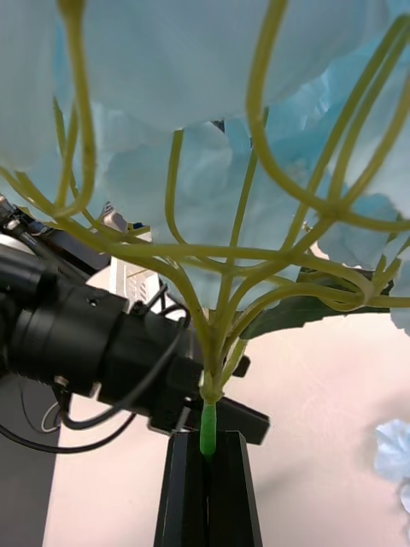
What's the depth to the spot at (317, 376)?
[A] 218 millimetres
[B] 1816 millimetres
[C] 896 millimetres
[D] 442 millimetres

[D]

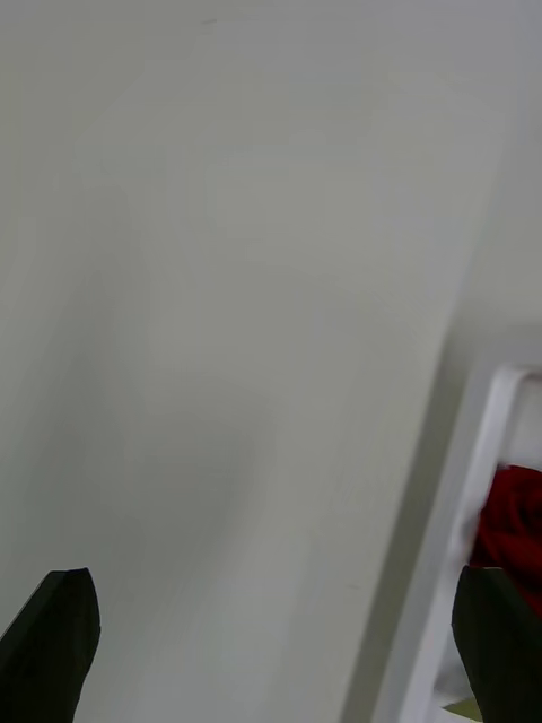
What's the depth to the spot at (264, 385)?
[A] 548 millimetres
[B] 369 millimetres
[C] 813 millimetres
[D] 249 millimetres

[D]

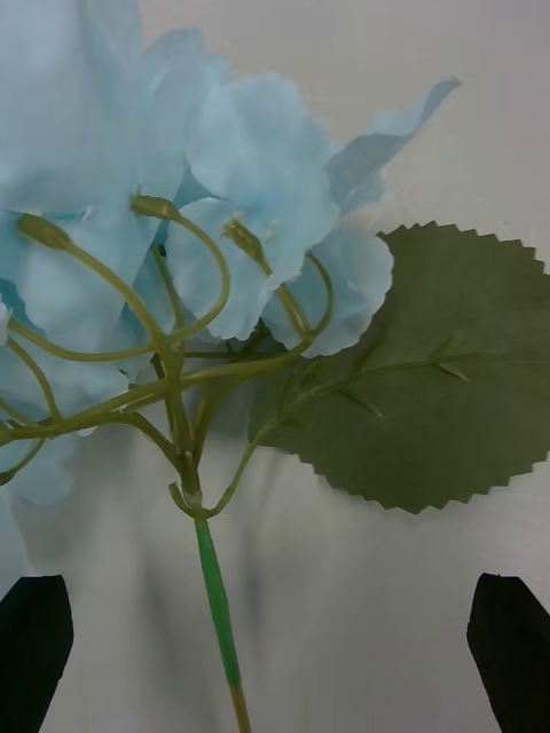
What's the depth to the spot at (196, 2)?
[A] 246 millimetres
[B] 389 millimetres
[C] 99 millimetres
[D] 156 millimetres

[D]

